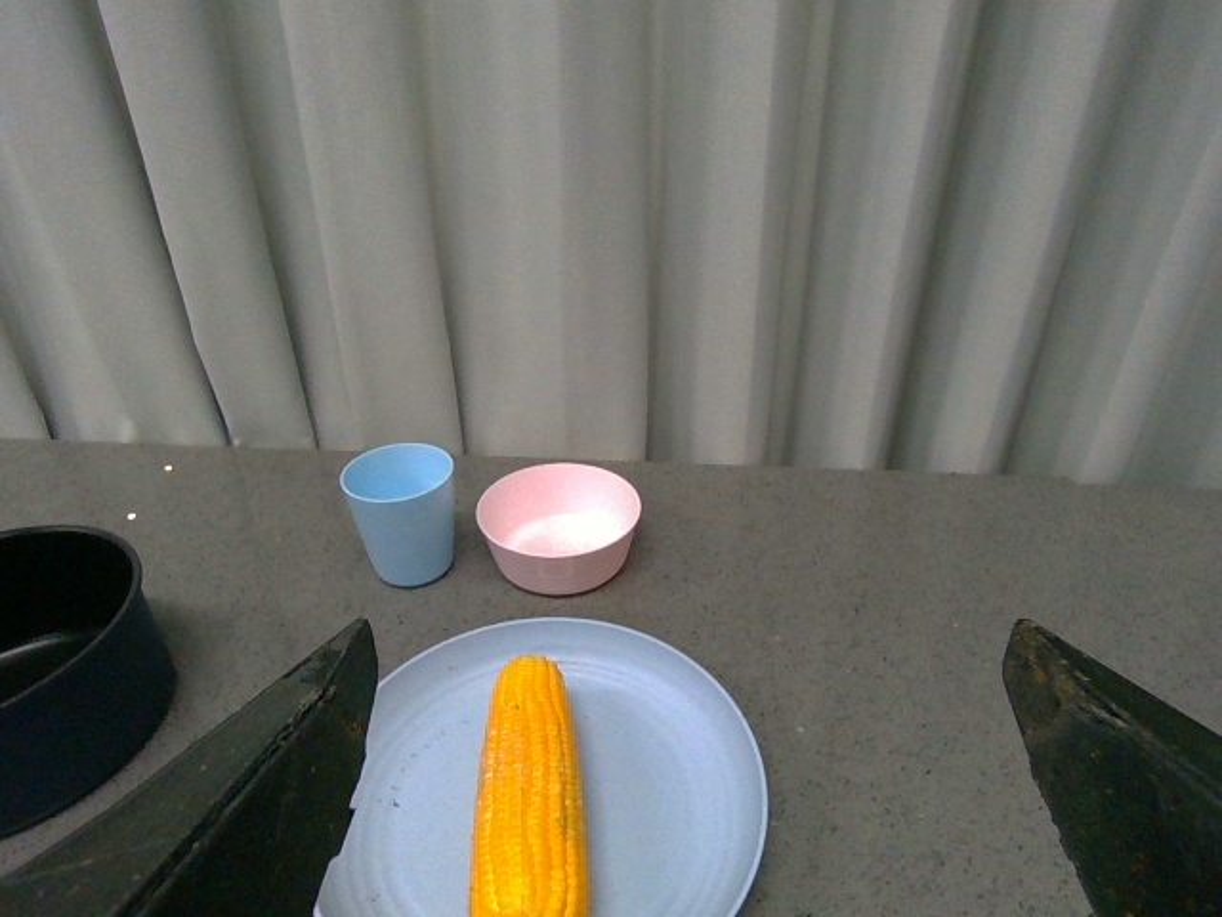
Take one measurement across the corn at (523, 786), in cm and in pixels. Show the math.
True size ≈ 4.7 cm
Edges: (480, 786), (581, 786)
Apparent size = 581 − 480 = 101 px
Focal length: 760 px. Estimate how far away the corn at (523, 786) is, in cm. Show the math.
Depth = focal length × true size / apparent size = 760 × 4.7 / 101 = 35.4 cm
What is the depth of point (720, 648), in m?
0.493
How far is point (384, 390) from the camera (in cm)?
67.4
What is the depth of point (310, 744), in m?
0.081
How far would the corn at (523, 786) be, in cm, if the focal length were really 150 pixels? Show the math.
Depth = focal length × true size / apparent size = 150 × 4.7 / 101 = 7.0 cm
